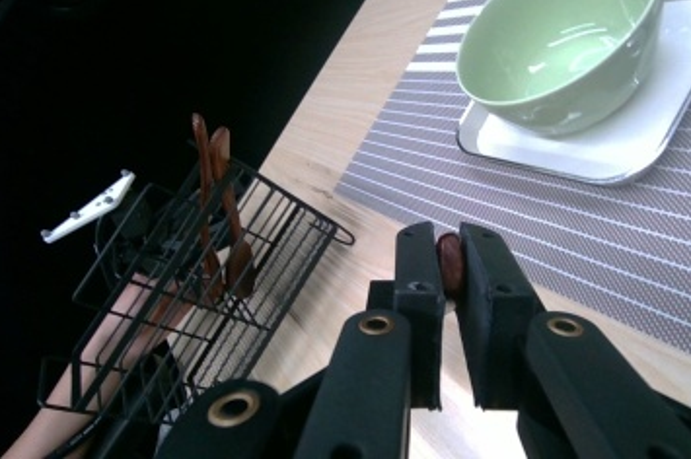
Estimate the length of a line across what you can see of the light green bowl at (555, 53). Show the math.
Real size ≈ 11.3 cm
Opposite edges: (458, 64), (649, 64)
Size in pixels = 649 - 458 = 191 px
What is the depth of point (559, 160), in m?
0.277
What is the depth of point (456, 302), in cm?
10.4
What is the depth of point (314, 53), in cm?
120.7
